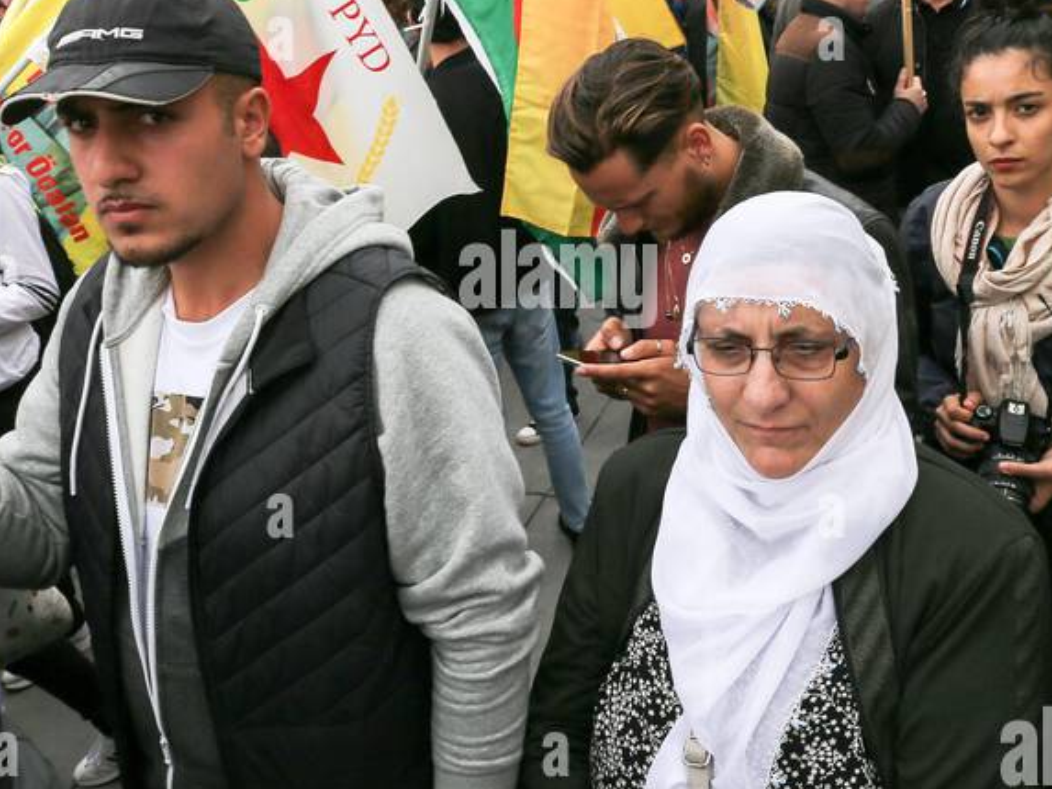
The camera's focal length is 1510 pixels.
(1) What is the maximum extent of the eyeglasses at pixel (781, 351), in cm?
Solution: 14.7 cm.
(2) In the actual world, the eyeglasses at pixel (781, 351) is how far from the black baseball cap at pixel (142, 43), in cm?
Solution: 68.1 cm.
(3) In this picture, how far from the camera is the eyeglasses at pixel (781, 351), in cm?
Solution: 136.6 cm.
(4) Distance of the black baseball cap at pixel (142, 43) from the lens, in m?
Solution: 1.456 m.
